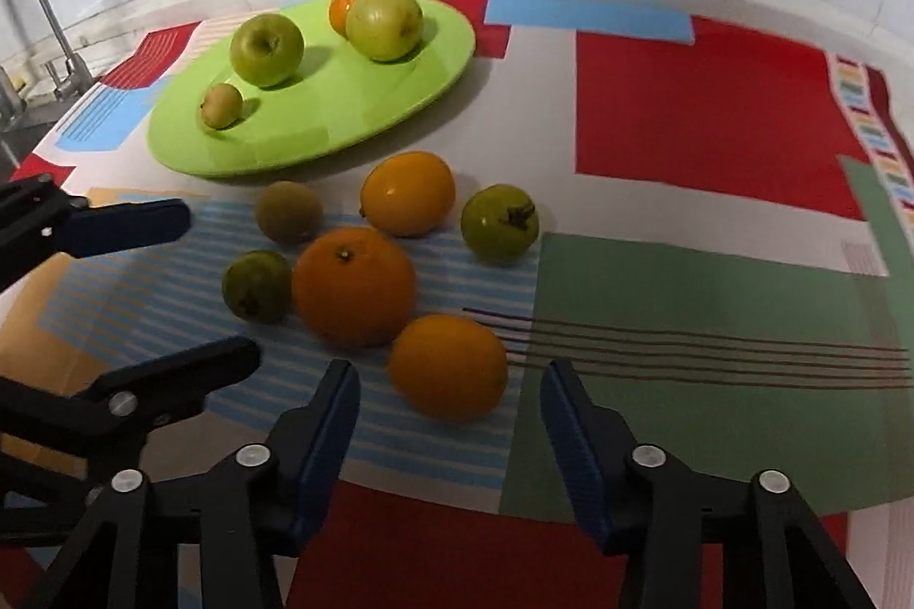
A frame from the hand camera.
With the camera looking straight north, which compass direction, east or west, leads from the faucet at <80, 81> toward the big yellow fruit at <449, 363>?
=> east
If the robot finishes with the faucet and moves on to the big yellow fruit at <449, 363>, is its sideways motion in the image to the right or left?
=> right
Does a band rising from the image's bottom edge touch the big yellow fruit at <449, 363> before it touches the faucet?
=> yes
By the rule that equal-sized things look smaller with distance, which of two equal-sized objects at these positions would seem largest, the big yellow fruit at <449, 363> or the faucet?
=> the big yellow fruit
